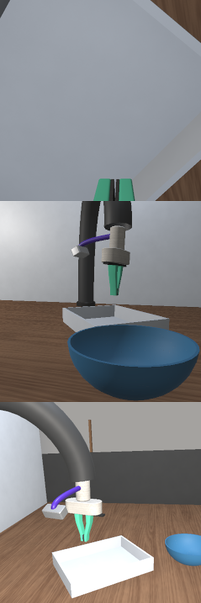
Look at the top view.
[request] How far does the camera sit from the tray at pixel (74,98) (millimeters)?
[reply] About 215mm.
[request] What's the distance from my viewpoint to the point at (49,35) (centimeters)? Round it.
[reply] The camera is 19cm from the point at (49,35).
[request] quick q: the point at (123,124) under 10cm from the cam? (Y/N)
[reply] N.
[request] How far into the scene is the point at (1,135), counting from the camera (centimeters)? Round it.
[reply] About 24cm from the camera.
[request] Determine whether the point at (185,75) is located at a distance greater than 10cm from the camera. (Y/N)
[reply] Y.
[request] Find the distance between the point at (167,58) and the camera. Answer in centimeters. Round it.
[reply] Maybe 19cm.
